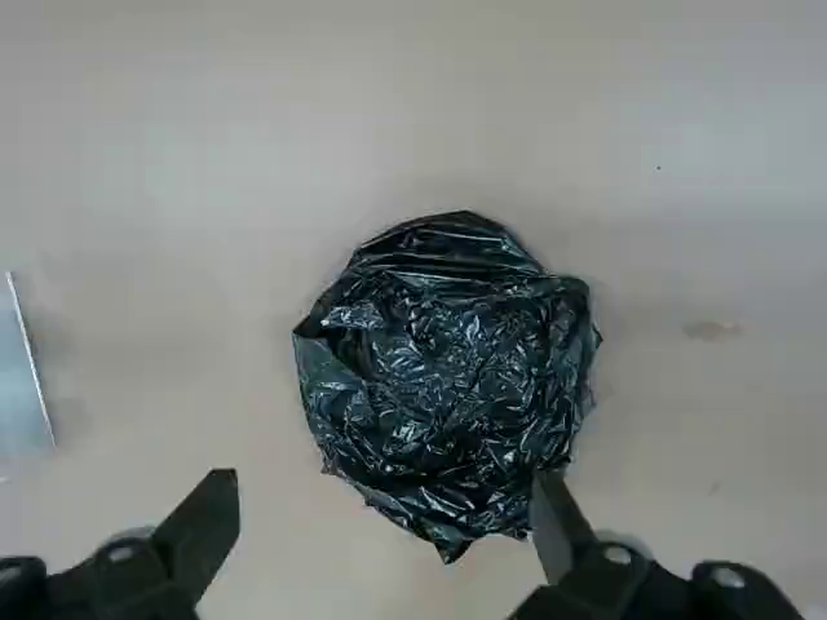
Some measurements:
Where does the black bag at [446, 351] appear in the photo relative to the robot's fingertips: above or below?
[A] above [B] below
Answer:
[A]
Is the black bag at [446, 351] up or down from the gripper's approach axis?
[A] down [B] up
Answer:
[A]
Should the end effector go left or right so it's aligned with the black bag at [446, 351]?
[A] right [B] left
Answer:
[A]
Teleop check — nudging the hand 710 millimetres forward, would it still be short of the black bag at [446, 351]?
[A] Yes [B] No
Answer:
[B]
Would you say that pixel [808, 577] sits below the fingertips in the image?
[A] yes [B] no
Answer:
[A]
